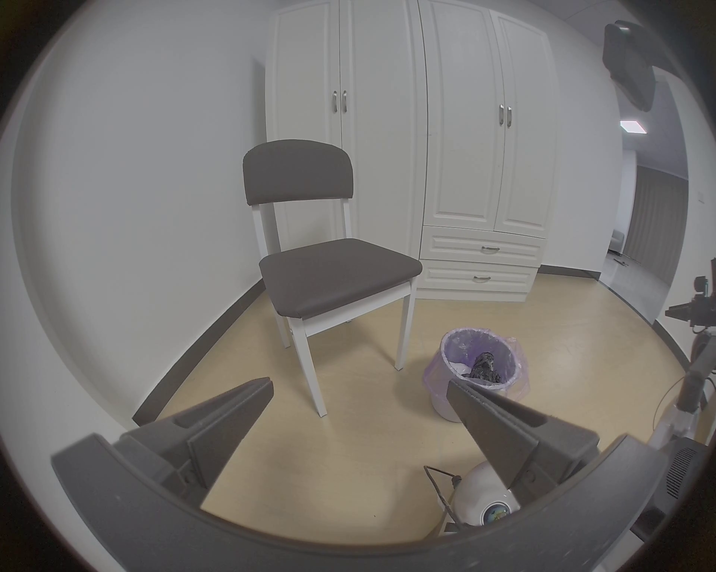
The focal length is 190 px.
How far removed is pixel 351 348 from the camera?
822mm

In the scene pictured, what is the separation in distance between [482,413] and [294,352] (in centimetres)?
83.9

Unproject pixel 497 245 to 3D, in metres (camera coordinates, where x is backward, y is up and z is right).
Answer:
(-0.906, 0.229, 0.768)

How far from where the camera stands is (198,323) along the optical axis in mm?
724

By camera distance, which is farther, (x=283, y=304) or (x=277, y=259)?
(x=277, y=259)

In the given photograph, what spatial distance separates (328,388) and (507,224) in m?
1.17

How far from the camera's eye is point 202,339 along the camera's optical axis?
0.73 meters

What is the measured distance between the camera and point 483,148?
2.278ft

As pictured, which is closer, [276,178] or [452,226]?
[276,178]

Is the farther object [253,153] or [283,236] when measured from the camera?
[283,236]

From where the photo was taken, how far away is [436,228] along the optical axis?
0.92 meters

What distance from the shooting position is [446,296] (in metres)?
1.12

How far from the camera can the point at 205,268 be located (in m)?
0.77

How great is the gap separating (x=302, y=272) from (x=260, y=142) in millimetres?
1213

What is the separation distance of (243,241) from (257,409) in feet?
3.91

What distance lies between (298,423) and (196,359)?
22.69 inches

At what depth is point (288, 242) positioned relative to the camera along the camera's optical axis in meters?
1.05

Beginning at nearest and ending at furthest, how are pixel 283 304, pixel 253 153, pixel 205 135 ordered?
pixel 283 304 < pixel 253 153 < pixel 205 135

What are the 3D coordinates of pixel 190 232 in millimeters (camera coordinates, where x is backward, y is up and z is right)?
(-660, 237, -730)

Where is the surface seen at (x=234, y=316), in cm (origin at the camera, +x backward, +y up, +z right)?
(-96.6, -16.4, -69.3)

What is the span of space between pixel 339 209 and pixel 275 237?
57.8 centimetres

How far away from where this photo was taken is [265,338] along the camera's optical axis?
0.87 m

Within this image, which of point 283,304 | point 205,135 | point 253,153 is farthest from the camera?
point 205,135
